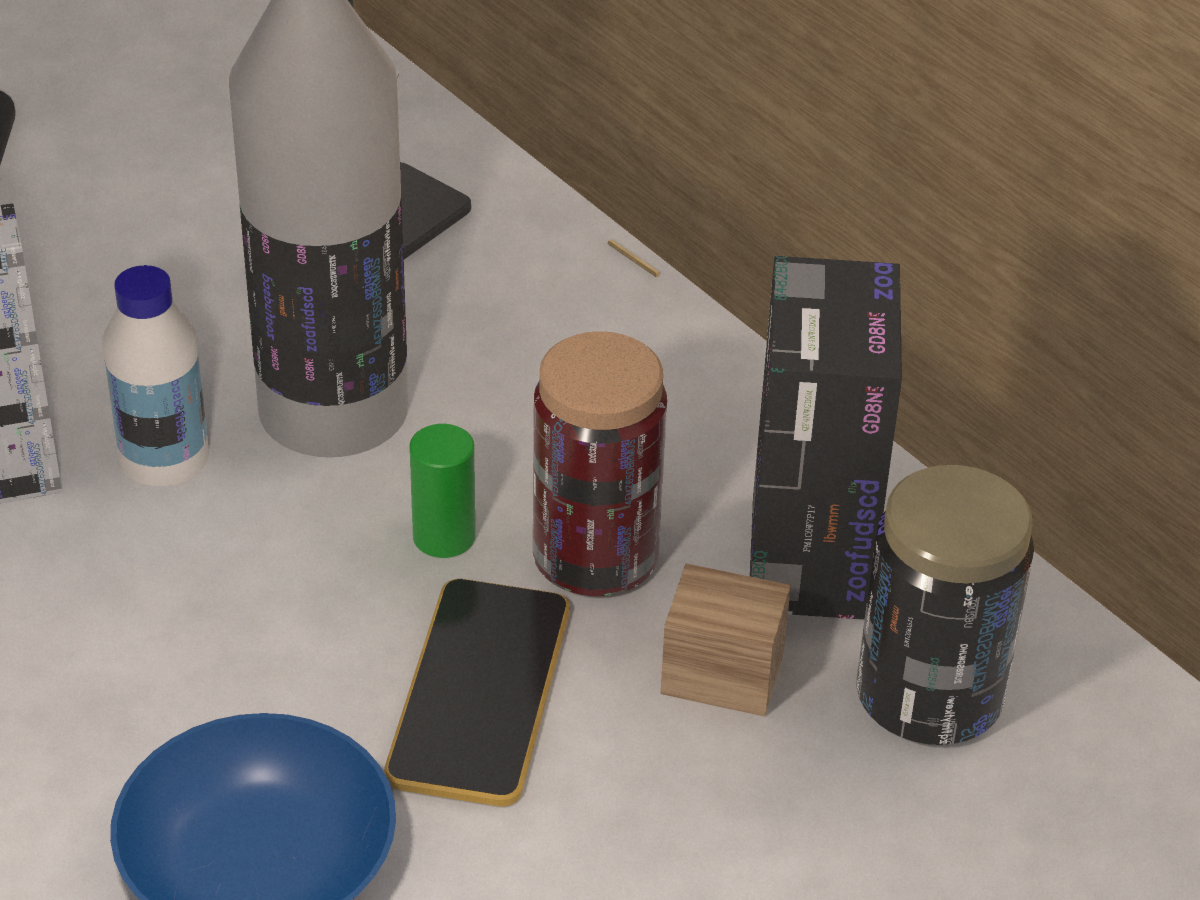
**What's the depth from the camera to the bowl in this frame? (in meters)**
1.29 meters

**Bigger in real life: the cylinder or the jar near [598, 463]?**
The jar

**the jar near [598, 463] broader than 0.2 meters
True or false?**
False

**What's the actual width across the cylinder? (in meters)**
0.03 meters

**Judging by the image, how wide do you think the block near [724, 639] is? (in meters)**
0.07 meters

